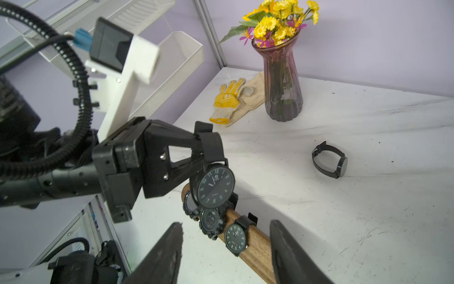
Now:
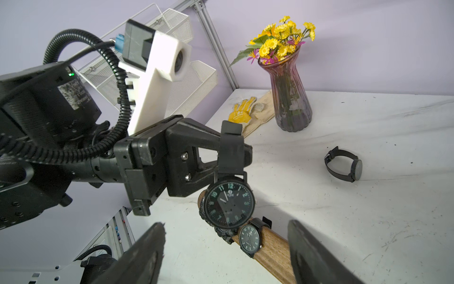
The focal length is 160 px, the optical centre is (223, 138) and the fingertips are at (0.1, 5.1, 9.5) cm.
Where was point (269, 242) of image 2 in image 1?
[255, 242]
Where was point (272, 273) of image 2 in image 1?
[257, 273]
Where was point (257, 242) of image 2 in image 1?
[243, 242]
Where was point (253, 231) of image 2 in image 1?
[239, 230]
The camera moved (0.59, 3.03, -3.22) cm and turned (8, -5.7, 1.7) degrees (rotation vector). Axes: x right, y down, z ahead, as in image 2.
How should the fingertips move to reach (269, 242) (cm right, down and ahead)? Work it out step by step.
Same point in image 1: (255, 242)
Lens distortion: small
Corrected for the turn = (255, 242) rotated by (-8, 5.7, -1.7) degrees = (281, 279)
Shift in y = 279 − 242 = 37 px
Pixels from centre = 279 − 138 = 141 px
Depth = (focal length × move down − pixels from centre × move ahead) ÷ shift = (160 × 3.03 − 141 × (-3.22)) ÷ 37 = (484.8 − (-454.02)) ÷ 37 = 938.82 ÷ 37 = 25.4 cm
Right of the camera ≈ 7.2 cm
Down from the camera ≈ 15.4 cm
From the fingertips = (right, down, depth) − fingertips = (7.2, 15.4, 25.4) − (0.1, 5.1, 9.5) = (7.1, 10.3, 15.9) cm
If I closed now, would that point be between the fingertips? no
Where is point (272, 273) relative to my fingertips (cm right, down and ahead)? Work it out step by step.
Same point in image 1: (257, 273)
Lens distortion: small
Corrected for the turn = (257, 273) rotated by (-8, 5.7, -1.7) degrees = (286, 320)
Shift in y = 320 − 273 = 47 px
Pixels from centre = 320 − 138 = 182 px
Depth = (focal length × move down − pixels from centre × move ahead) ÷ shift = (160 × 3.03 − 182 × (-3.22)) ÷ 47 = (484.8 − (-586.04)) ÷ 47 = 1070.84 ÷ 47 = 22.8 cm
Right of the camera ≈ 7.0 cm
Down from the camera ≈ 18.1 cm
From the fingertips = (right, down, depth) − fingertips = (7.0, 18.1, 22.8) − (0.1, 5.1, 9.5) = (6.9, 13.0, 13.3) cm
If I closed now, would that point be between the fingertips? no
